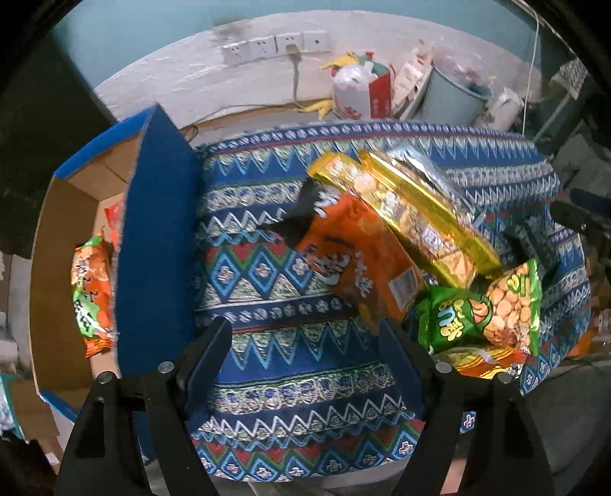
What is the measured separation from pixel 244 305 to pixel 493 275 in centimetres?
26.6

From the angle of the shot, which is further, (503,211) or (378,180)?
(503,211)

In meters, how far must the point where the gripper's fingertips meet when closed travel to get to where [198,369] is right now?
0.071

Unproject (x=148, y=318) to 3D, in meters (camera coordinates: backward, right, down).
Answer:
(-0.137, -0.111, 0.044)

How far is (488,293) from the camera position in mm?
148

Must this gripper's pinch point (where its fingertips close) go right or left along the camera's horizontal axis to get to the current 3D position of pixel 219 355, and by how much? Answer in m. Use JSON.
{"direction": "left", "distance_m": 0.036}

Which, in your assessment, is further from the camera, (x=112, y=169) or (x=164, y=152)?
(x=112, y=169)

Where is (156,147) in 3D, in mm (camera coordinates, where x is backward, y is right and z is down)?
(-159, -130, -96)

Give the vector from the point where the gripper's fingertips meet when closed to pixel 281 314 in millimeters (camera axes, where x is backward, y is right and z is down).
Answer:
(-81, -21, 19)

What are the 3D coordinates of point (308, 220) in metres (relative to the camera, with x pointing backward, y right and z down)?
(-0.172, 0.003, -0.027)

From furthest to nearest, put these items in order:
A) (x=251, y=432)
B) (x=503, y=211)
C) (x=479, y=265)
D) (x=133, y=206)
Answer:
(x=503, y=211)
(x=479, y=265)
(x=251, y=432)
(x=133, y=206)

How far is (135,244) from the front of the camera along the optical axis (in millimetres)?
133

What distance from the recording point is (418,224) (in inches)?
8.35

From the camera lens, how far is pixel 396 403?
18.1 cm

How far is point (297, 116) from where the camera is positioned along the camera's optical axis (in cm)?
76.5

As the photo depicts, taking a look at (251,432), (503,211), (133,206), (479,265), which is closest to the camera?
(133,206)

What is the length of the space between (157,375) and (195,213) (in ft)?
0.682

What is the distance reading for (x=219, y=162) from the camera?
0.251m

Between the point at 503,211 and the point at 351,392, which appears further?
the point at 503,211

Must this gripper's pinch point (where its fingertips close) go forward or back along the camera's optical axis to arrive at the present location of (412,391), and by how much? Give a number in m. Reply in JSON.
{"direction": "back", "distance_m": 0.063}

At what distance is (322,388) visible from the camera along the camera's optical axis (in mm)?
192

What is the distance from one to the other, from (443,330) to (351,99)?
64.2 centimetres

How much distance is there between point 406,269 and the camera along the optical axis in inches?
6.50

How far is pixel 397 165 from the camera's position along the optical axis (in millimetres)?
230

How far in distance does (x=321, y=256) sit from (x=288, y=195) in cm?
9.1

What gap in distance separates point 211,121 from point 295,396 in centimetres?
95.1

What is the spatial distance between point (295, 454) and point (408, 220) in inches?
9.88
